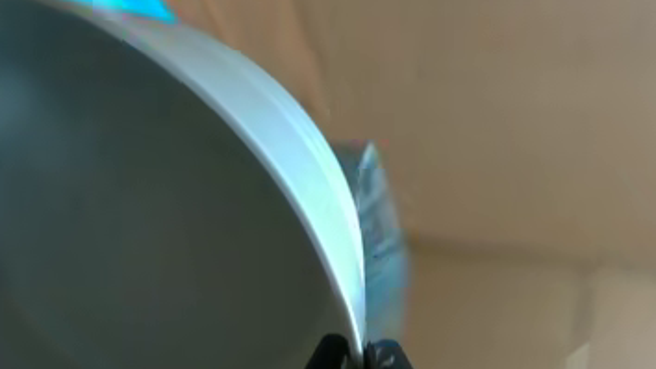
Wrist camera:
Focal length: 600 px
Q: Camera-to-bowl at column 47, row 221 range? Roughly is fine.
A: 14 cm
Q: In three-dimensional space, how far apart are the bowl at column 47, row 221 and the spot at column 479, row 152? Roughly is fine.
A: 90 cm
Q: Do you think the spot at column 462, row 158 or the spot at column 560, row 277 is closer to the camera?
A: The spot at column 462, row 158
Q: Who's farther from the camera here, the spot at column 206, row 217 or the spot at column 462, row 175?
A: The spot at column 462, row 175
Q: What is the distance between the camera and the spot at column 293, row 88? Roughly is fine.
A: 72 cm
